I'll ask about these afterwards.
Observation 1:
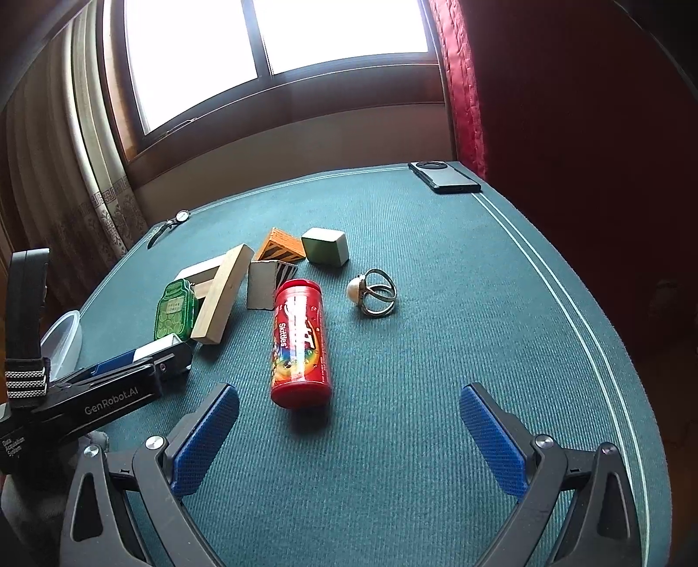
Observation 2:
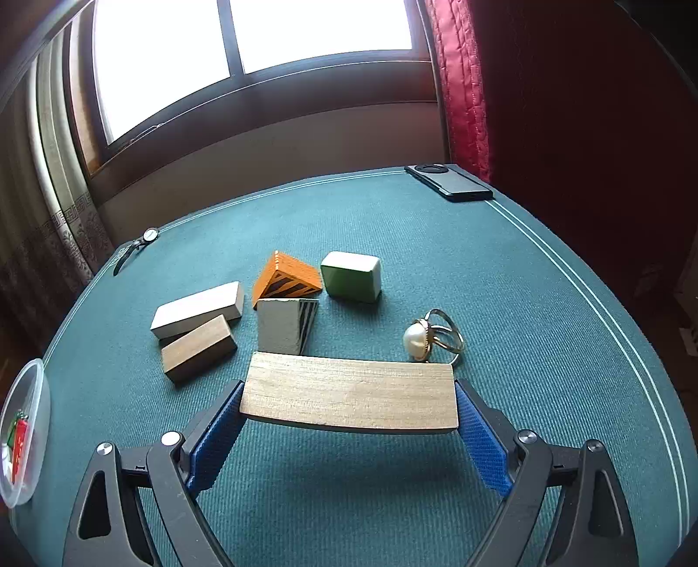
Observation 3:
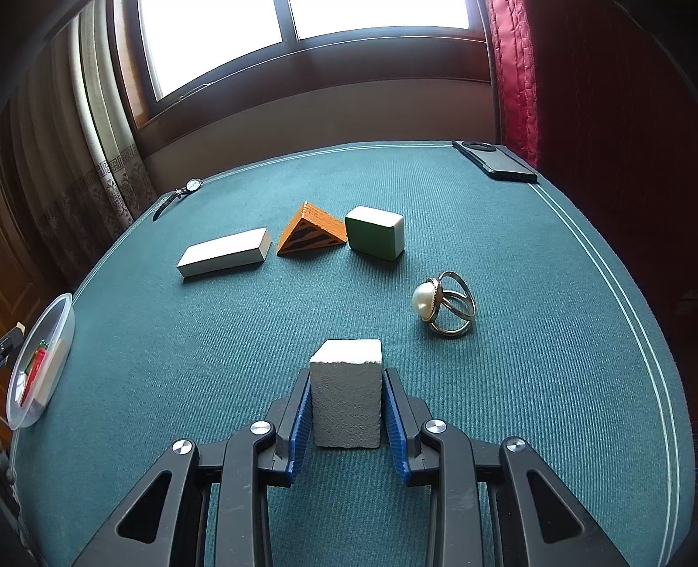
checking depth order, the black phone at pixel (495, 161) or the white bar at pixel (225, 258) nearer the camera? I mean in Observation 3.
the white bar
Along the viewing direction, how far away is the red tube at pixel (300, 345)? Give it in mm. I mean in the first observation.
152 mm
